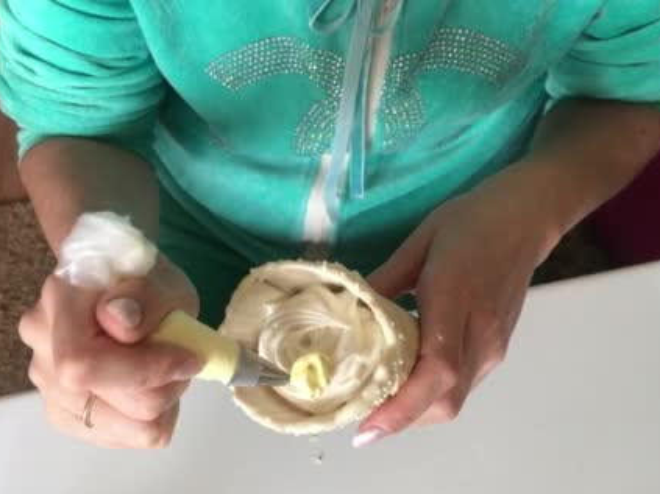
(1) Estimate the distance that separates the metal nozzle tip seen at (258, 371) and the piped cream swirl seen at (326, 332). (in inches)
Solution: 2.9
(2) The metal nozzle tip and pixel (545, 170): which is further from the camera?
Solution: pixel (545, 170)
(3) What is the depth value of the piped cream swirl? (in inches)
Solution: 28.6
(4) From this vantage point, how far off is pixel (106, 150)? (in inches)
Solution: 32.7
